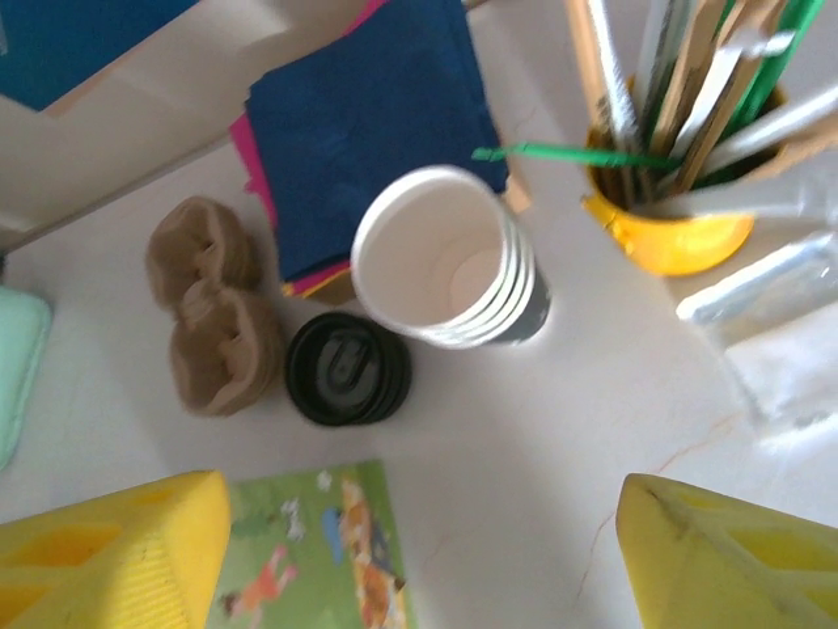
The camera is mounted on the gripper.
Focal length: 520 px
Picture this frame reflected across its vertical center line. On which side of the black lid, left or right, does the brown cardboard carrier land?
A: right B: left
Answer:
A
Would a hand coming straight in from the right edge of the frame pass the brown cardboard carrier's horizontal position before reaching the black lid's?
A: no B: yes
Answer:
A
